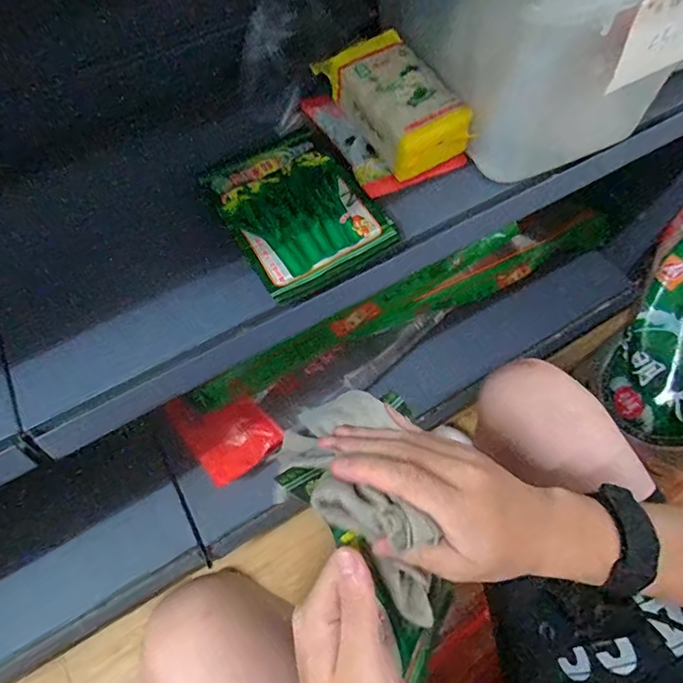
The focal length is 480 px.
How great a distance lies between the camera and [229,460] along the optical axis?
0.735 meters

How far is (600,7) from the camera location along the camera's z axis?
352 millimetres

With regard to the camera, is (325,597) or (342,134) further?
(342,134)

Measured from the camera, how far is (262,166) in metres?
0.490

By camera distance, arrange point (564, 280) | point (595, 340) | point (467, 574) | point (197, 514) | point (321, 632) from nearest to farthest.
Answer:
1. point (321, 632)
2. point (467, 574)
3. point (197, 514)
4. point (564, 280)
5. point (595, 340)

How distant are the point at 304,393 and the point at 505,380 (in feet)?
1.210

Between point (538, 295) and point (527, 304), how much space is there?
0.026 meters

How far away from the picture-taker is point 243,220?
1.503ft

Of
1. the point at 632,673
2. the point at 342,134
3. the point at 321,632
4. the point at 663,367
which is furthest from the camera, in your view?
the point at 663,367

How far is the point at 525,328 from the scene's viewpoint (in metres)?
0.916

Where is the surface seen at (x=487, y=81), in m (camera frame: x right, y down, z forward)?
(0.133, -0.237, 0.437)

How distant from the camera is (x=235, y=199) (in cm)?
47.0

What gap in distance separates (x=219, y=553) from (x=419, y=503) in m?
0.571

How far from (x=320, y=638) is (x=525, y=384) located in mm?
312

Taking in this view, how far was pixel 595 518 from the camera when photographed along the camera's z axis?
310 millimetres

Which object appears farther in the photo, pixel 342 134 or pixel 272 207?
pixel 342 134

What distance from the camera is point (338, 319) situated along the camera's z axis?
705 mm

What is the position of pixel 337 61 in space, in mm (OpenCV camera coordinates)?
(-4, -282, 485)

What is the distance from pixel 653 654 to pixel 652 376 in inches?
16.37

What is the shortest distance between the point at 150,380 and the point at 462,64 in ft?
1.493

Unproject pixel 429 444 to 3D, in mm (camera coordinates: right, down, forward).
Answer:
(56, 66, 307)

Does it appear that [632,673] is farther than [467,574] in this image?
Yes

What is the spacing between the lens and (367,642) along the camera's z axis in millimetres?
246
